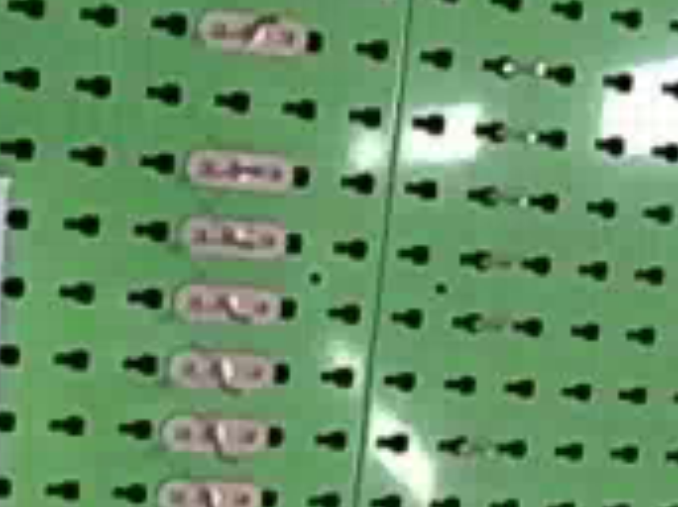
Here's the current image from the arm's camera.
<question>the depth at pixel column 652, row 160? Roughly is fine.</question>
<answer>69 cm</answer>
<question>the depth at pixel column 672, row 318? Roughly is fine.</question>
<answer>71 cm</answer>
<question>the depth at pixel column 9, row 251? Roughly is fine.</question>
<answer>60 cm</answer>
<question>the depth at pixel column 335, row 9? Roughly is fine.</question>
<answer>63 cm</answer>
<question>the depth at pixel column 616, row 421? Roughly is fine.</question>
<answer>71 cm</answer>
